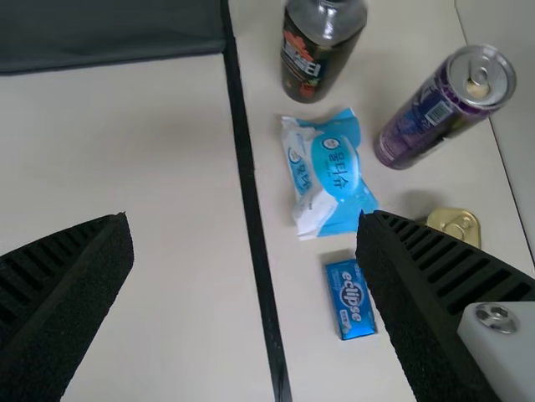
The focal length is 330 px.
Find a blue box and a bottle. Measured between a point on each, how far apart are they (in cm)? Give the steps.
Blue box: at (349, 296), depth: about 33.6 cm
Bottle: at (322, 29), depth: about 28.2 cm
Gap in the image plane: about 24.9 cm
Depth gap = 33.6 - 28.2 = 5.4 cm
Total distance = sqrt(gap in the image plane^2 + depth gap^2) = sqrt(24.9^2 + 5.4^2) = 25.5 cm
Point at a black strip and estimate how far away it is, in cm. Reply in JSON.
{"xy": [242, 140], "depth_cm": 38.6}
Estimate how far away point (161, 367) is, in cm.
33.2
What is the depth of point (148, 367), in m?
0.331
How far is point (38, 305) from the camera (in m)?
0.070
